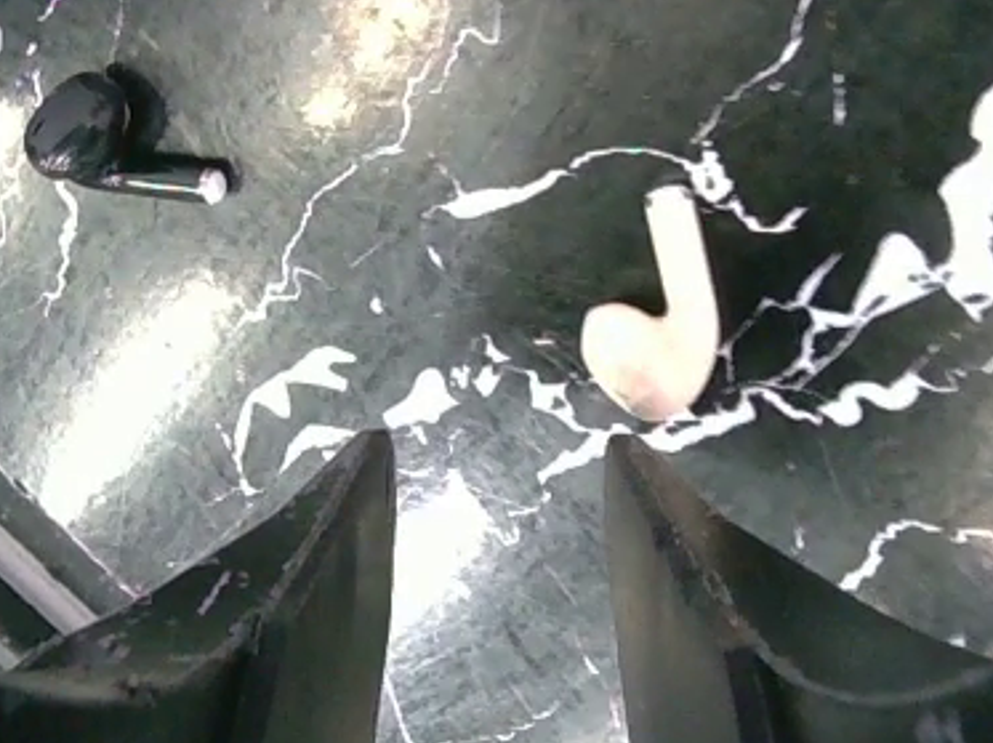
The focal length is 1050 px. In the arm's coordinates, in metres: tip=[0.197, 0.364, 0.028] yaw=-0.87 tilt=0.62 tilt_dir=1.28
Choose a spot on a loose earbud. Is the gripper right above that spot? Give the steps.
Loose earbud: pixel (664, 328)
Spot straight below the gripper: (530, 405)
Error right in the image ≈ 0.021 m
Error up in the image ≈ 0.016 m
Image right, in the arm's axes = (cos(yaw), sin(yaw)) = (cos(-0.87), sin(-0.87)) = (0.645, -0.764)
Image up, in the arm's axes = (-sin(yaw), cos(yaw)) = (0.764, 0.645)
Move = error right × image right + error up × image up = 0.021 × (0.645, -0.764) + 0.016 × (0.764, 0.645) = (0.026, -0.006) m
New position = tip + move = (0.197, 0.364) + (0.026, -0.006) = (0.223, 0.358) m
Length of the move = √(0.026² + (-0.006)²) = 0.027 m
Lined up (within 0.02 m)? 0.027 ≥ 0.02, so no
